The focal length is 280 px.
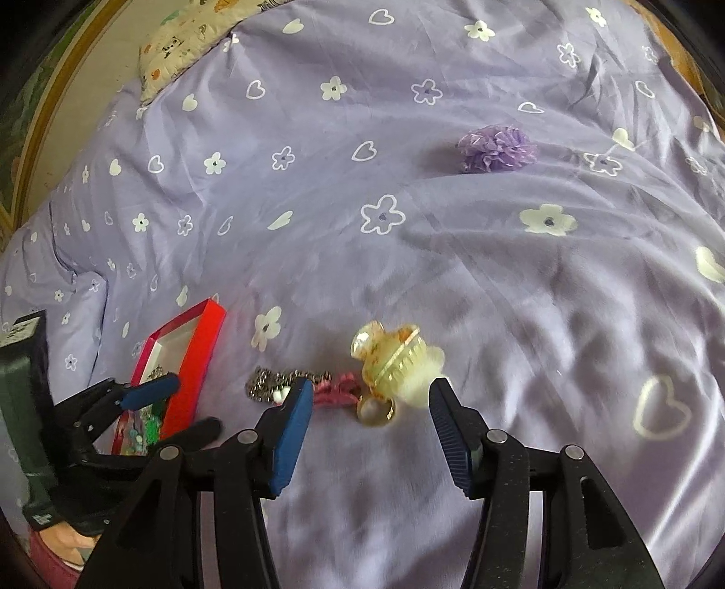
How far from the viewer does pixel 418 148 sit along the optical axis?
28.6cm

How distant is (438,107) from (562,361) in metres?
0.362

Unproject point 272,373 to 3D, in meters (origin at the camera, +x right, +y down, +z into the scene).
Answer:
(-0.074, 0.048, 0.203)

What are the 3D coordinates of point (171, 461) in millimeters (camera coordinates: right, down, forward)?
(-59, 45, 58)

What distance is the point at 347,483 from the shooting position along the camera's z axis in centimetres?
13.2

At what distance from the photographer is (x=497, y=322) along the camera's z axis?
0.145 metres

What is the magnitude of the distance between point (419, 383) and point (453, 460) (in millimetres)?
71

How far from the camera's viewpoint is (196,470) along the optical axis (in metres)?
0.062

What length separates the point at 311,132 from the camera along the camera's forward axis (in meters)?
0.365

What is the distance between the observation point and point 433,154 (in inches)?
10.70

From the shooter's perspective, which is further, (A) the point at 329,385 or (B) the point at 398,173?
(B) the point at 398,173

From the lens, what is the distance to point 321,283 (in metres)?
0.229

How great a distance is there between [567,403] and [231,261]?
379mm

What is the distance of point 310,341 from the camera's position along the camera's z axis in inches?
7.91

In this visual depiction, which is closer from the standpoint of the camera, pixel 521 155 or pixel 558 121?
pixel 521 155

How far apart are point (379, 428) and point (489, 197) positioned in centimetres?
19.2

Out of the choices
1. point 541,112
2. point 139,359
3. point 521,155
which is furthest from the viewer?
point 139,359

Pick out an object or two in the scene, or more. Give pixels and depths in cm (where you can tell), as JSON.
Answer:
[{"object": "purple scrunchie", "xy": [498, 150], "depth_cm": 20.0}, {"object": "red box", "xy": [190, 357], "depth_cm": 23.3}, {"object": "pink clip", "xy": [335, 390], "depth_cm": 16.1}, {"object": "patterned pillow", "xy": [195, 36]}, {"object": "silver chain", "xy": [268, 383]}, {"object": "gold ring", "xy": [375, 411]}]
